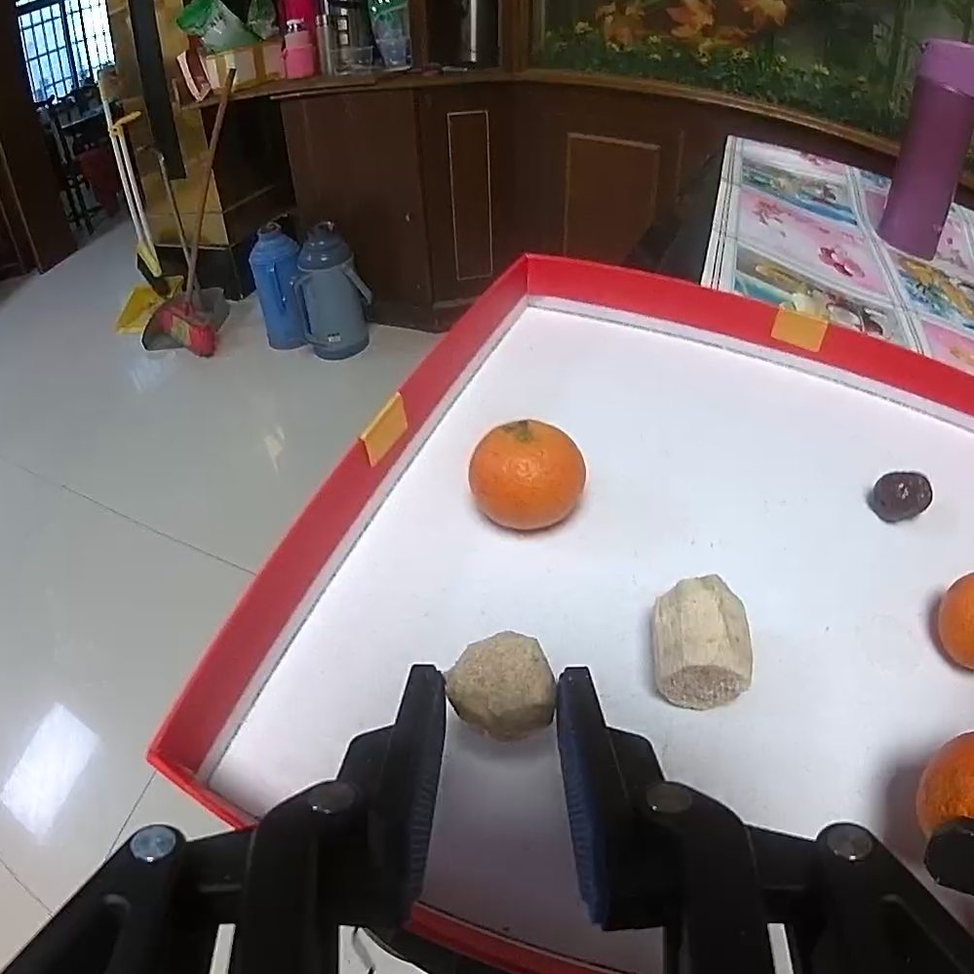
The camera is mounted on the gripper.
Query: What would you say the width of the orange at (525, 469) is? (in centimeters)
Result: 3.5 cm
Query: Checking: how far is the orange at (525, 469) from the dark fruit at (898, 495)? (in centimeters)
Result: 13.4 cm
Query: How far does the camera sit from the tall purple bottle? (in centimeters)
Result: 34.0 cm
